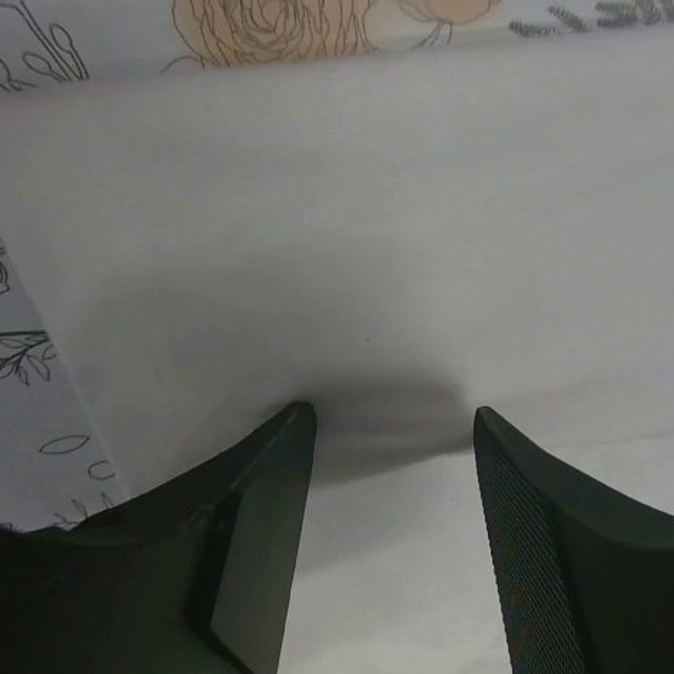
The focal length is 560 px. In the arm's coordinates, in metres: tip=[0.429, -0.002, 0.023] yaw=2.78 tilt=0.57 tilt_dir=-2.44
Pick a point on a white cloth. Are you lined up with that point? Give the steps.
White cloth: pixel (594, 236)
Spot straight below the gripper: (380, 402)
Offset right in the picture ≈ 0.062 m
Offset up in the picture ≈ 0.043 m
Picture right, in the arm's axes = (cos(yaw), sin(yaw)) = (cos(2.78), sin(2.78)) = (-0.935, 0.354)
Picture up, in the arm's axes = (-sin(yaw), cos(yaw)) = (-0.354, -0.935)
Move = offset right × picture right + offset up × picture up = 0.062 × (-0.935, 0.354) + 0.043 × (-0.354, -0.935) = (-0.073, -0.018) m
Target = tip + move = (0.429, -0.002) + (-0.073, -0.018) = (0.356, -0.020) m
Distance to move = √((-0.073)² + (-0.018)²) = 0.075 m
Lined up (within 0.02 m)? 0.075 ≥ 0.02, so no
